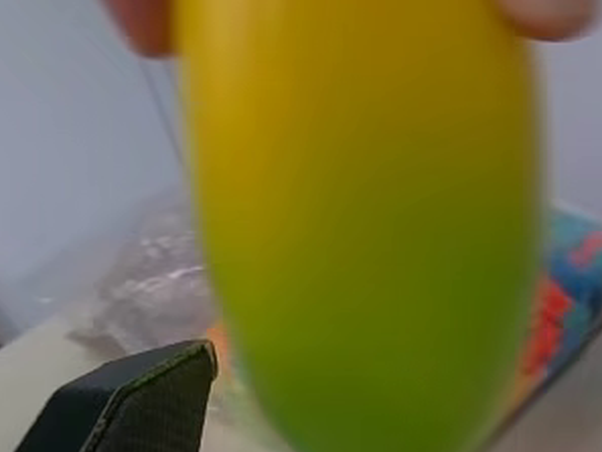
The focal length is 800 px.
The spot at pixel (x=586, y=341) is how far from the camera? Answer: The depth is 41.9 centimeters.
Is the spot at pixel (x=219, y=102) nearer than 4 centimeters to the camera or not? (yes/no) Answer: no
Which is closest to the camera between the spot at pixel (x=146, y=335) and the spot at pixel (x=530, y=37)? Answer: The spot at pixel (x=530, y=37) is closer.
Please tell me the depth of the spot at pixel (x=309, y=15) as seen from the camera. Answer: Close to 8.1 centimeters.
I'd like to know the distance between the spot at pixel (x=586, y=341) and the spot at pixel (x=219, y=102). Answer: I'd say 38.0 centimeters.
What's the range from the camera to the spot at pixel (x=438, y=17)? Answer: Roughly 8.3 centimeters.
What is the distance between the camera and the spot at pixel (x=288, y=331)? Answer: About 8.8 centimeters.
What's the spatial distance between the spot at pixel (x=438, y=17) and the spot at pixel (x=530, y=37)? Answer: Looks like 1.1 centimeters.
